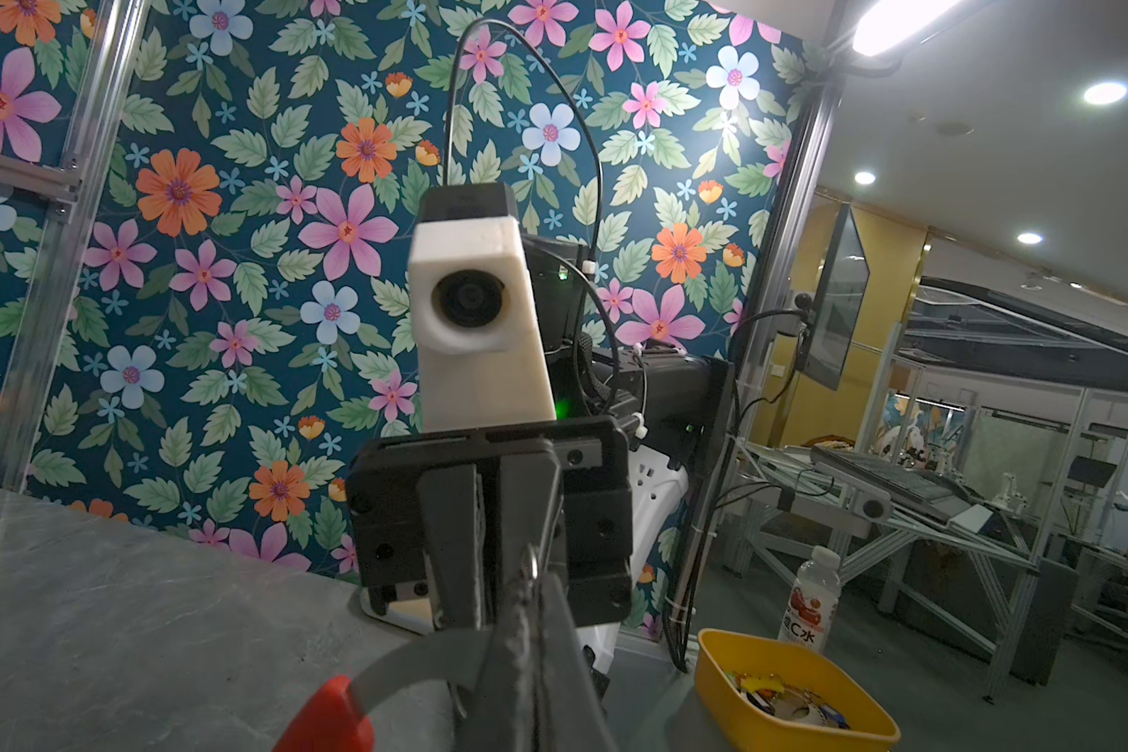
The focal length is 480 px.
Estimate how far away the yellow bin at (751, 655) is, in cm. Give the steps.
True span ≈ 25.8 cm
Edges: (696, 688), (876, 702)
Apparent span = √((876 - 696)² + (702 - 688)²) = 181 px
Distance = focal length × true span / apparent span = 480 × 25.8 / 181 = 68.4 cm
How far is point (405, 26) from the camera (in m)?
0.700
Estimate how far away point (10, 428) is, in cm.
67.2
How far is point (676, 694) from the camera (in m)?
0.657
